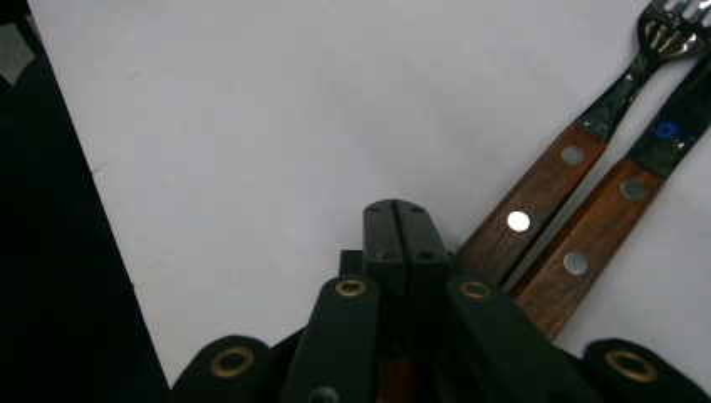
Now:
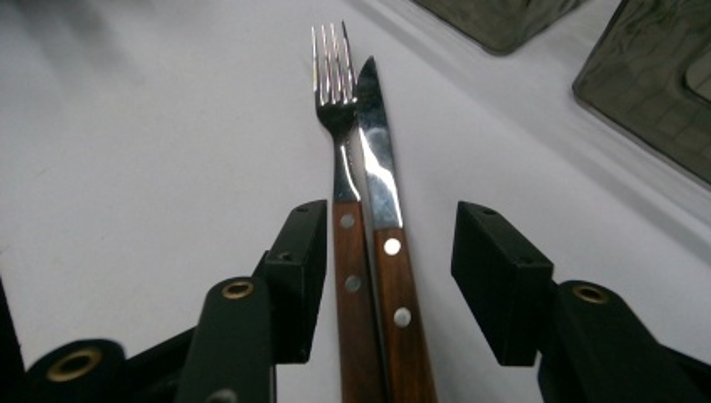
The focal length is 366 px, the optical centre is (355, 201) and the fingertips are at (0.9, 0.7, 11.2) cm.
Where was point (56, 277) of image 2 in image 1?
[166, 205]
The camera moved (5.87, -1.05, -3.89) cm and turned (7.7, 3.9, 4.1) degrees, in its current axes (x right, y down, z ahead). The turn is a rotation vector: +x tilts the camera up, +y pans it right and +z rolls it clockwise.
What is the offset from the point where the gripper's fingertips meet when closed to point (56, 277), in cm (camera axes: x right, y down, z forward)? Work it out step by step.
Match in image 1: (166, 205)
Lens distortion: small
With the camera's turn undone = (166, 205) rotated by (-7.7, -3.9, -4.1) degrees = (133, 271)
Disparity in x = 133 − 56 = 77 px
Pixels from centre = 133 − 355 = -222 px
Depth = (focal length × move right − pixels from centre × move ahead) ÷ disparity = (366 × 5.87 − (-222) × (-3.89)) ÷ 77 = (2148.42 − 863.58) ÷ 77 = 1284.84 ÷ 77 = 16.7 cm
Right of the camera ≈ -13.8 cm
Down from the camera ≈ 3.5 cm
Offset = (right, down, depth) − fingertips = (-13.8, 3.5, 16.7) − (0.9, 0.7, 11.2) = (-14.7, 2.8, 5.5) cm
Is that point where the fingertips would close? no
